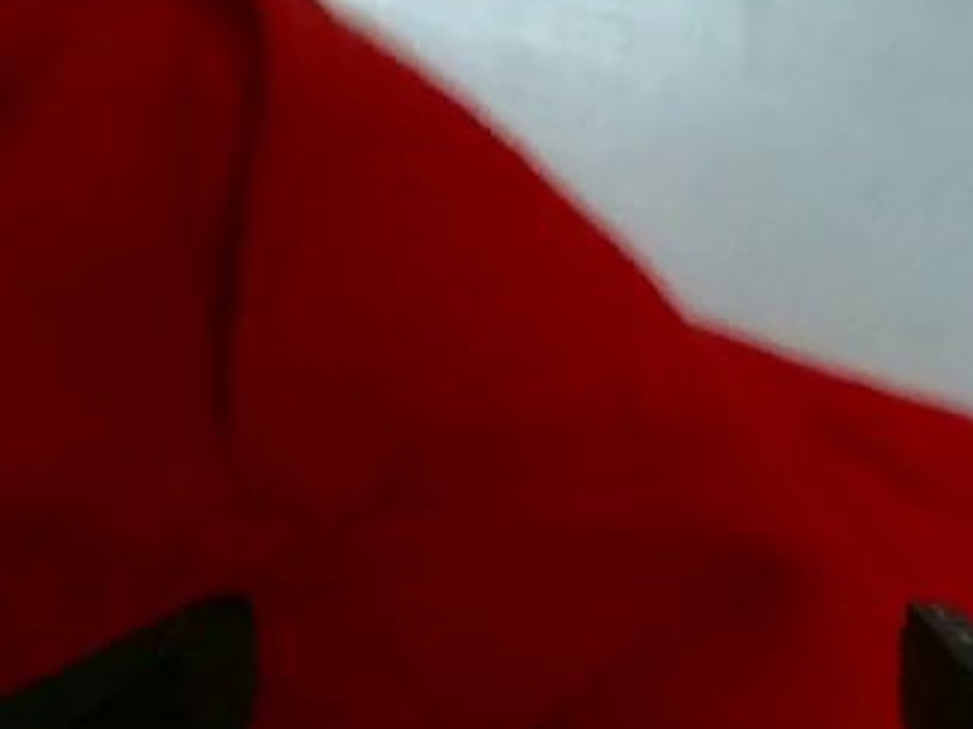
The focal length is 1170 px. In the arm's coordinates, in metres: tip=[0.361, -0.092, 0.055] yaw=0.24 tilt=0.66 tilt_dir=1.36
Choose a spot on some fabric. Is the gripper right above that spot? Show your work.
Fabric: at (426, 635)
Where the gripper would land: (517, 557)
Offset right in the picture ≈ -0.014 m
Offset up in the picture ≈ -0.011 m
Picture right, in the arm's axes = (cos(yaw), sin(yaw)) = (cos(0.24), sin(0.24)) = (0.971, 0.238)
Picture up, in the arm's axes = (-sin(yaw), cos(yaw)) = (-0.238, 0.971)
Move = offset right × picture right + offset up × picture up = -0.014 × (0.971, 0.238) + (-0.011) × (-0.238, 0.971) = (-0.011, -0.014) m
Target = tip + move = (0.361, -0.092) + (-0.011, -0.014) = (0.350, -0.106) m
Length of the move = √((-0.011)² + (-0.014)²) = 0.018 m
Lined up (within 0.02 m)? 0.018 < 0.02, so yes
